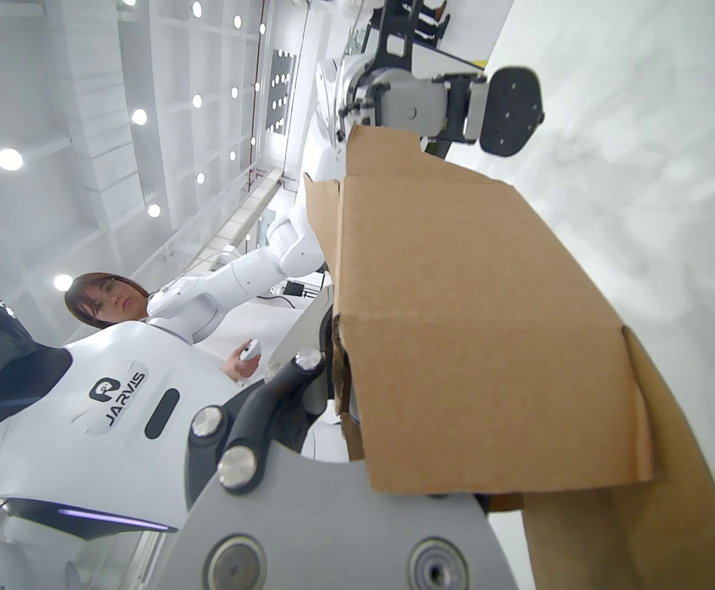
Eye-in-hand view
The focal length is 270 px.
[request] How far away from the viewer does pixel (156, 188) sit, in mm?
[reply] 4424 mm
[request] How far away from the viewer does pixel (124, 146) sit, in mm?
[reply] 3717 mm
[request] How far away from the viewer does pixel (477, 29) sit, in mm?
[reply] 1840 mm
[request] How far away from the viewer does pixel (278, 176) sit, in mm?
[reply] 6201 mm
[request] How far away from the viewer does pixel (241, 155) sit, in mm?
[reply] 6167 mm
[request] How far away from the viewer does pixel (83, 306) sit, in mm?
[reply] 713 mm
